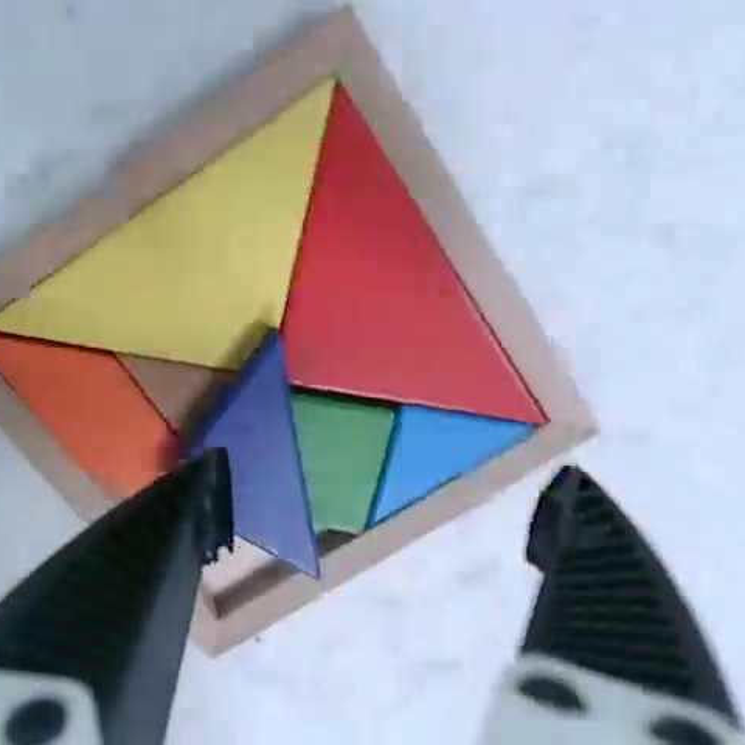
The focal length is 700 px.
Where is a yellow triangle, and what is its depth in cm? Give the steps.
Pixel: (191, 255)
Edge pixels: (154, 200), (255, 343)
Span in the image = sqrt((255 - 154)^2 + (343 - 200)^2) = 175 px
True span ≈ 3.9 cm
Depth = focal length * true span / span in the image = 700 * 3.9 / 175 = 15.6 cm
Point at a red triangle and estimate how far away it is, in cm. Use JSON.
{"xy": [385, 295], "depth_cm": 15.8}
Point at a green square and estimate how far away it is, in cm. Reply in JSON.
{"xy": [343, 458], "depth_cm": 17.0}
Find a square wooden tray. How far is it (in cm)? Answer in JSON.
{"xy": [463, 255], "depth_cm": 15.6}
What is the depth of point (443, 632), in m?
0.198
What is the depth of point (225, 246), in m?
0.155
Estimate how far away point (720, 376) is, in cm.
17.4
